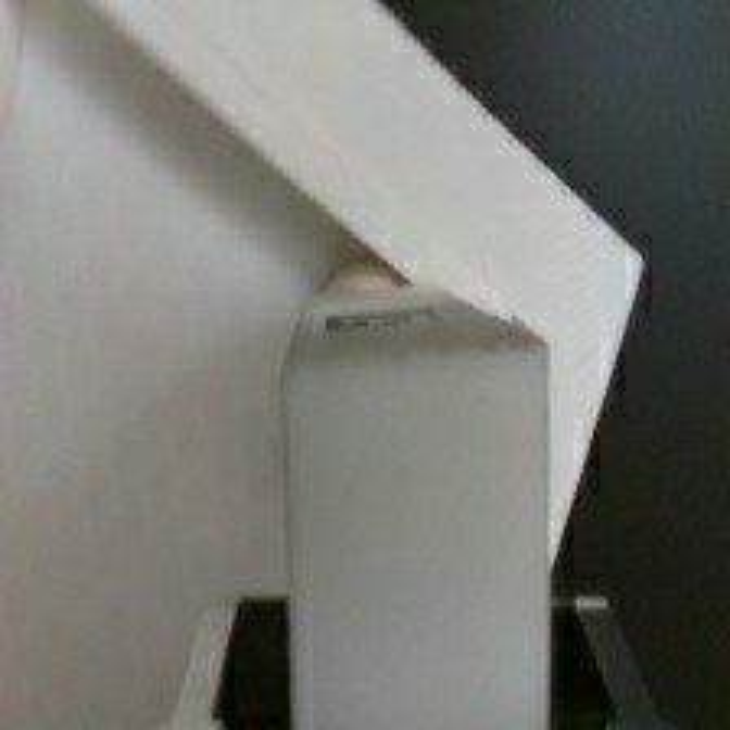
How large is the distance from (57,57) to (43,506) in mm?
69

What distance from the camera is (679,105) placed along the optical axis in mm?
148

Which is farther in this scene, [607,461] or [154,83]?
[607,461]

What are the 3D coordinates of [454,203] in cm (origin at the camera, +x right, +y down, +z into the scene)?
(1.9, -2.0, 11.7)

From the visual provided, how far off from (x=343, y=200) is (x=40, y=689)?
4.83 inches

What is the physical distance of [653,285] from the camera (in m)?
0.154

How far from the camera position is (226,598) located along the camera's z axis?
0.152 m

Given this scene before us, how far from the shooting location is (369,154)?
0.113 metres

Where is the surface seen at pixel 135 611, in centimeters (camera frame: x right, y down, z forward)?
(-6.8, 4.1, 15.0)

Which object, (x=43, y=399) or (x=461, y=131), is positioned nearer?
(x=461, y=131)

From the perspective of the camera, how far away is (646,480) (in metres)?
0.163

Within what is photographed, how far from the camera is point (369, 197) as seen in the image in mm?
115

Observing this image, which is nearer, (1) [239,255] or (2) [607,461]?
(1) [239,255]

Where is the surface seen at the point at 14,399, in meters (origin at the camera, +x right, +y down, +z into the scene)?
(-0.096, 0.006, 0.140)

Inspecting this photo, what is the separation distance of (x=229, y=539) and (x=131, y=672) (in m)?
0.037

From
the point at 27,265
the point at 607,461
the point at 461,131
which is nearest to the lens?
the point at 461,131

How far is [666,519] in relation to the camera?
0.543 ft

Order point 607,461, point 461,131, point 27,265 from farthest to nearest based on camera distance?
point 607,461 → point 27,265 → point 461,131

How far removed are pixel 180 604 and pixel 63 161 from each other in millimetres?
75

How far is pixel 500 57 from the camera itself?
0.141 m

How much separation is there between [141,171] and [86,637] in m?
0.078

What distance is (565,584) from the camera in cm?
16.5

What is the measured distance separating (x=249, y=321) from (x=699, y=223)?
0.132 meters
